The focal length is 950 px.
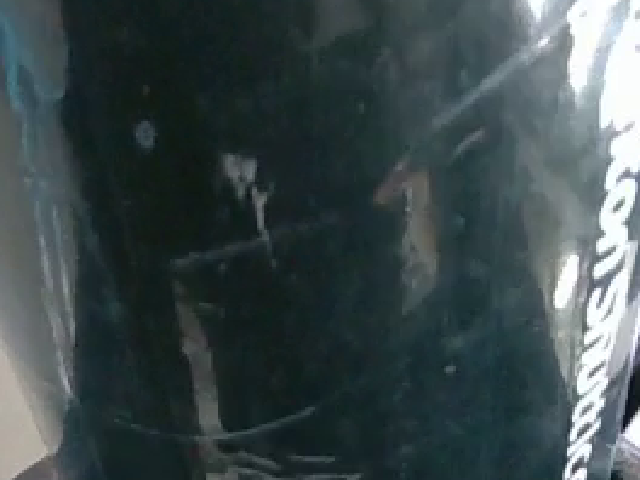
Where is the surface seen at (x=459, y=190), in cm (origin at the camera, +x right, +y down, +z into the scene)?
(1.1, -0.4, 7.3)

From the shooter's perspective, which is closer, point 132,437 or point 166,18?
point 166,18

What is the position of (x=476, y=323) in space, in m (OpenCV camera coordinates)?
(0.013, 0.007, 0.080)

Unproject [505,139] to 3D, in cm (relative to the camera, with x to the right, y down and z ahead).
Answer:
(1.4, -0.7, 7.2)

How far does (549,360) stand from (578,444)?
0.02m

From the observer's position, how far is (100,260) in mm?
75

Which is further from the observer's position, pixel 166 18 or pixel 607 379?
pixel 607 379

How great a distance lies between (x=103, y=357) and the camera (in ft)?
0.27

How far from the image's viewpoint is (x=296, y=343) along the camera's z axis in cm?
7.7

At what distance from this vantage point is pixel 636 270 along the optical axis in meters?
0.09

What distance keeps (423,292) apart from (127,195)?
0.080 ft

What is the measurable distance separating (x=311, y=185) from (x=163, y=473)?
36 mm

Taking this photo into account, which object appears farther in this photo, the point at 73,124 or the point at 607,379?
the point at 607,379

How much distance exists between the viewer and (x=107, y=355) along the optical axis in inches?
3.21

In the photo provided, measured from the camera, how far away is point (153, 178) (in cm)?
6.9

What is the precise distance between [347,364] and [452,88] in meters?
0.03

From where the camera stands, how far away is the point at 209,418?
3.26 inches

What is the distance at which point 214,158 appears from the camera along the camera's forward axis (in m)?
0.07

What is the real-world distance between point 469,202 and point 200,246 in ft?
0.07

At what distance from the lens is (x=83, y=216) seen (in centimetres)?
7.3

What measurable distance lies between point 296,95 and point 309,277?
0.050 ft
